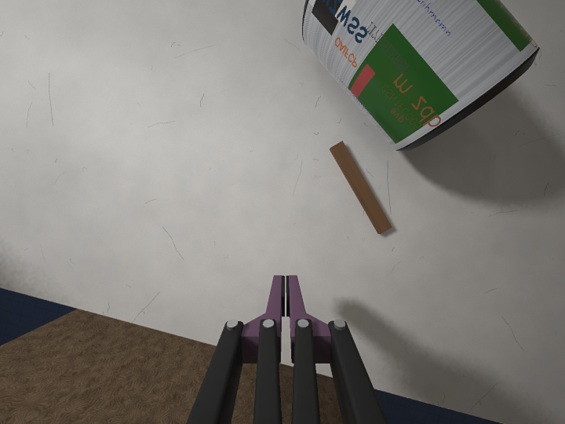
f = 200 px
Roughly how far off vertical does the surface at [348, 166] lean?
approx. 90°
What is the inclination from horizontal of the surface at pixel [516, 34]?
approx. 15°
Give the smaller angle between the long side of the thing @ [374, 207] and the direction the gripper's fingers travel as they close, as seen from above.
approx. 60°
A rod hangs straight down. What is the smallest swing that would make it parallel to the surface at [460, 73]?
approx. 64°
